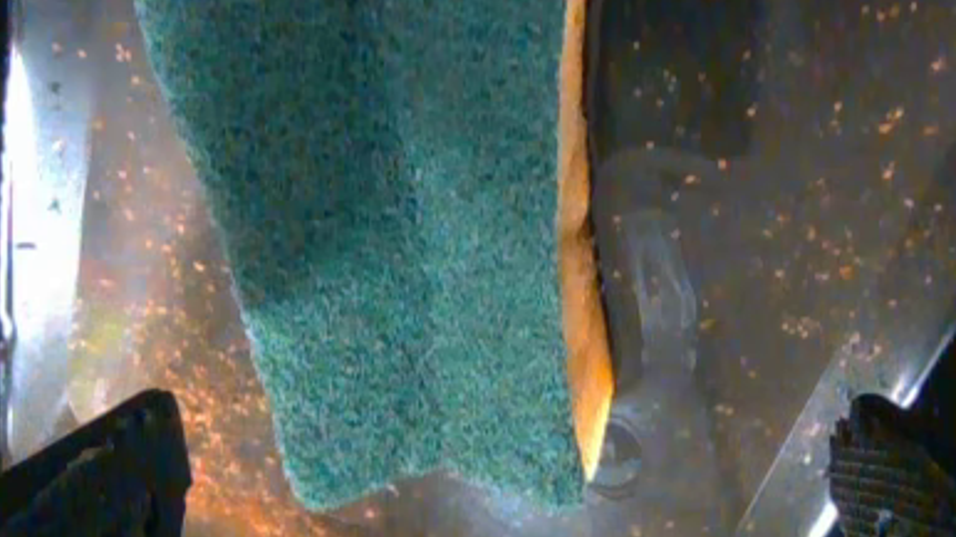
- What's the camera depth reading for the green sponge @ 350,23 in m?
- 0.099m.
- Which way should you move, and how far in each direction, so you point directly at the green sponge @ 350,23 in m?
- Left 0.019m, up 0.043m.
